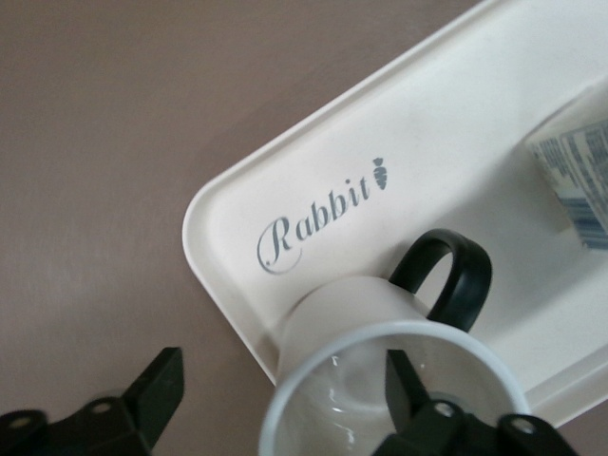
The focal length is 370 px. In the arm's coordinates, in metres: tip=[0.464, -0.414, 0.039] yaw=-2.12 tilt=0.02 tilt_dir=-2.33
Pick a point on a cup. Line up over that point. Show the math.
Cup: pixel (328, 408)
Spot straight below the gripper: (283, 371)
Error right in the image ≈ 0.022 m
Error up in the image ≈ -0.043 m
Image right, in the arm's axes = (cos(yaw), sin(yaw)) = (cos(-2.12), sin(-2.12)) = (-0.522, -0.853)
Image up, in the arm's axes = (-sin(yaw), cos(yaw)) = (0.853, -0.522)
Move = error right × image right + error up × image up = 0.022 × (-0.522, -0.853) + (-0.043) × (0.853, -0.522) = (-0.048, 0.004) m
Target = tip + move = (0.464, -0.414) + (-0.048, 0.004) = (0.416, -0.410) m
Distance to move = √((-0.048)² + 0.004²) = 0.048 m
Lined up already (within 0.02 m)? 0.048 ≥ 0.02, so no
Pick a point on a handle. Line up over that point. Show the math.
Handle: pixel (457, 308)
Spot straight below the gripper: (283, 371)
Error right in the image ≈ 0.064 m
Error up in the image ≈ 0.038 m
Image right, in the arm's axes = (cos(yaw), sin(yaw)) = (cos(-2.12), sin(-2.12)) = (-0.522, -0.853)
Image up, in the arm's axes = (-sin(yaw), cos(yaw)) = (0.853, -0.522)
Move = error right × image right + error up × image up = 0.064 × (-0.522, -0.853) + 0.038 × (0.853, -0.522) = (-0.001, -0.074) m
Target = tip + move = (0.464, -0.414) + (-0.001, -0.074) = (0.463, -0.488) m
Distance to move = √((-0.001)² + (-0.074)²) = 0.074 m
Lined up already (within 0.02 m)? 0.074 ≥ 0.02, so no
